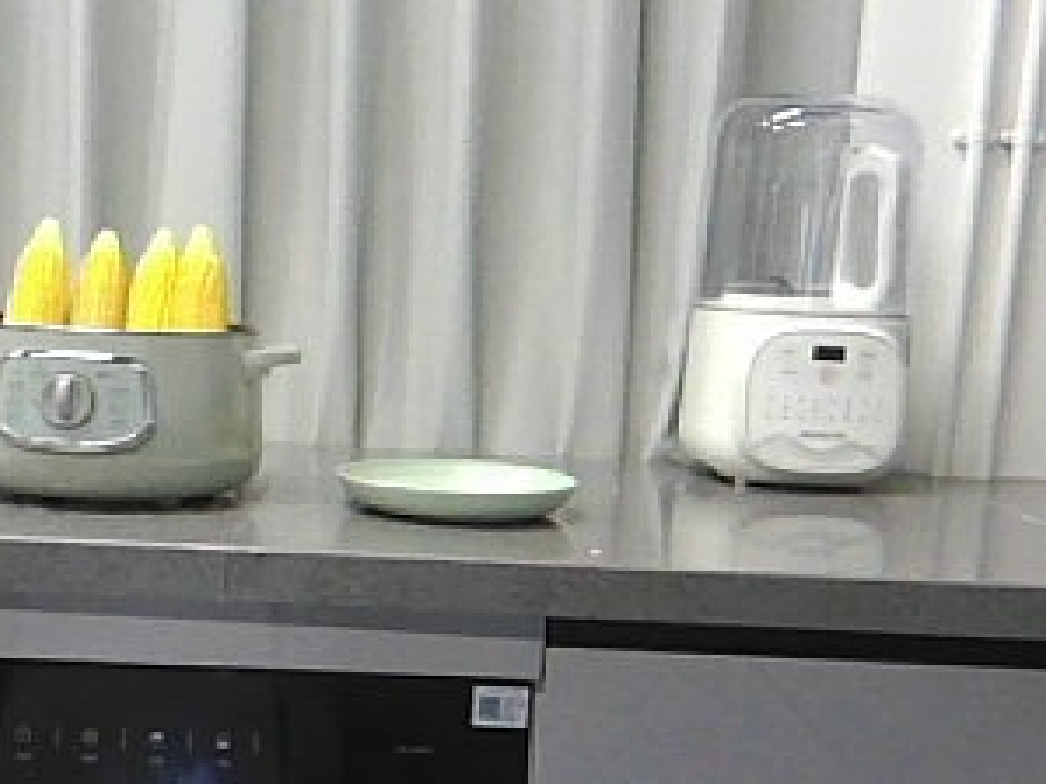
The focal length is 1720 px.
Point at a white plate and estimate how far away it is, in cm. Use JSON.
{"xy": [512, 498], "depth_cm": 133.1}
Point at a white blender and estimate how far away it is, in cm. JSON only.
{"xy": [792, 383], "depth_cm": 161.0}
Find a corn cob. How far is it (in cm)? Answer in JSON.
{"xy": [36, 302], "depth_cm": 141.4}
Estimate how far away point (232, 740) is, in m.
1.243
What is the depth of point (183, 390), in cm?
130.7
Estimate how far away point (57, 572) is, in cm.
119.6
